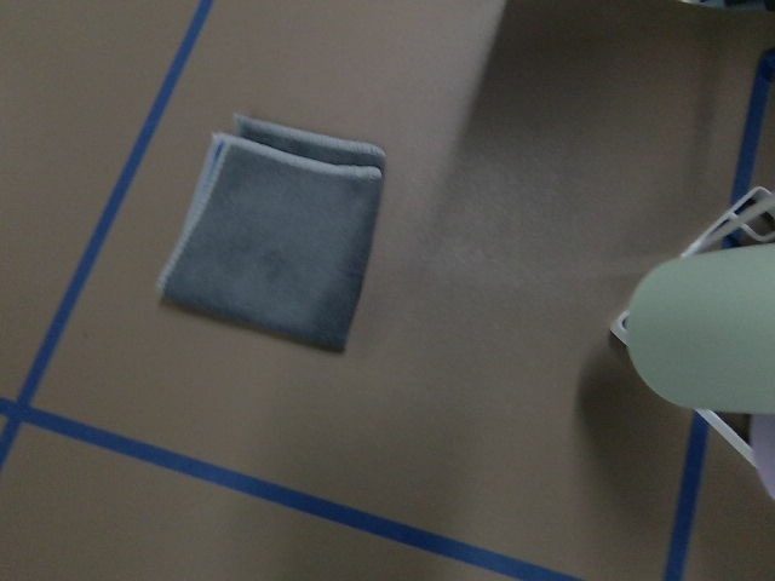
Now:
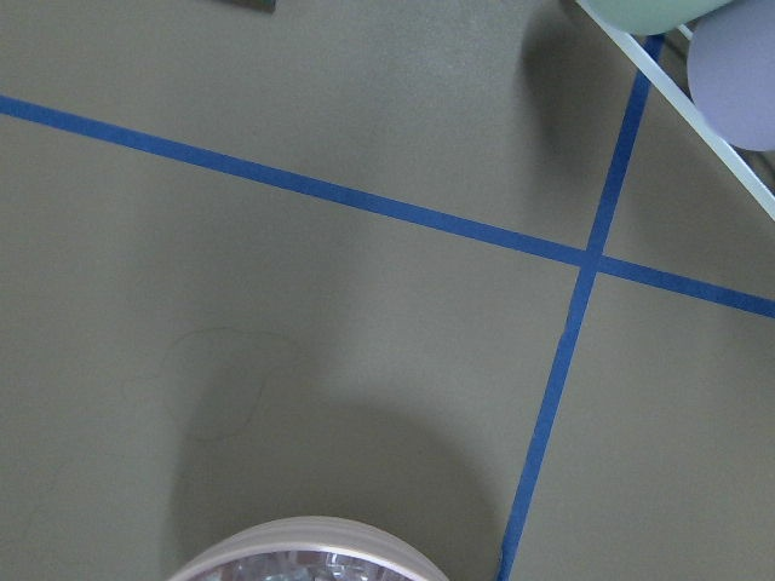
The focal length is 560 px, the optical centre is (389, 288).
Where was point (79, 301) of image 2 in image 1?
out of view
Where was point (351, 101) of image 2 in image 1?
[415, 438]
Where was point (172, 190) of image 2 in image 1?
[238, 524]
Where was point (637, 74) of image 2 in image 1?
[693, 415]
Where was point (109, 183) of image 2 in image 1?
[178, 515]
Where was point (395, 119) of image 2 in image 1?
[458, 456]
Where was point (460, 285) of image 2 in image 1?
out of view
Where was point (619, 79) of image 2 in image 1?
[675, 420]
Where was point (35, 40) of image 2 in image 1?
[129, 376]
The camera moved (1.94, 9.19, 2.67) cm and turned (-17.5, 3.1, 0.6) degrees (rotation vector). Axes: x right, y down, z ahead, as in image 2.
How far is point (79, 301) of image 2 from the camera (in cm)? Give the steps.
Match in image 1: out of view, so can't triangulate
Estimated depth ≈ 32.7 cm
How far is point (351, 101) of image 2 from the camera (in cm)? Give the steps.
Match in image 1: (415, 438)
Lens distortion: small
With the camera's turn undone = (415, 438) rotated by (17.5, -3.1, -0.6) degrees = (385, 263)
Parallax in y = 263 - 101 = 162 px
Pixels from centre = 263 - 288 = -25 px
Depth = (focal length × move down - pixels from centre × move ahead) / parallax = (560 × 9.19 - (-25) × 2.67) / 162 = (5146.4 - (-66.75)) / 162 = 5213.15 / 162 = 32.2 cm
